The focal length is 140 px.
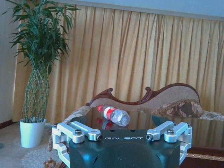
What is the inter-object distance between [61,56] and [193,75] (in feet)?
8.24

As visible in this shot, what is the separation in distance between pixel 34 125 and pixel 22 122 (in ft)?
0.49

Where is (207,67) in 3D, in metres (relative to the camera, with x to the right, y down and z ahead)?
(1.841, -0.352, 2.644)

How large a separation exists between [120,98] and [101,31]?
4.239ft

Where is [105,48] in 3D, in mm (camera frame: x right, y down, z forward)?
(-124, -702, 2585)

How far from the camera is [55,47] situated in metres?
1.87

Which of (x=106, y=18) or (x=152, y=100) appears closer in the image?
(x=152, y=100)

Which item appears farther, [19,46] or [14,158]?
[19,46]

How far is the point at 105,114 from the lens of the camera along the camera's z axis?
628mm

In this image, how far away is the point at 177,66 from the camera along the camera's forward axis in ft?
8.60

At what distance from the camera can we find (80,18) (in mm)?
2554

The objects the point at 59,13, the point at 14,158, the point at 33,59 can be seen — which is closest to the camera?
the point at 14,158

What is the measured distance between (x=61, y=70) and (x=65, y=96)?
0.49 metres

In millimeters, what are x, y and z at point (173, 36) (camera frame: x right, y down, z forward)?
(1155, -934, 2614)

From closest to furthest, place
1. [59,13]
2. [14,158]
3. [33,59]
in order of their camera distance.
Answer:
1. [14,158]
2. [33,59]
3. [59,13]

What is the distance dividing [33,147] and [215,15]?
349.6 cm

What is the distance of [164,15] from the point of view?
8.503ft

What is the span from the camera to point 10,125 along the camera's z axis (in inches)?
97.57

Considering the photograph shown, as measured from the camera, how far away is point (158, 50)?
261.4 cm

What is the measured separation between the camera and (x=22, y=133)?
1.81 m

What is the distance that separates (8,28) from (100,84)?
1.81 metres

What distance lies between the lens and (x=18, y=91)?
2551 mm

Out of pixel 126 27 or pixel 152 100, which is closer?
pixel 152 100
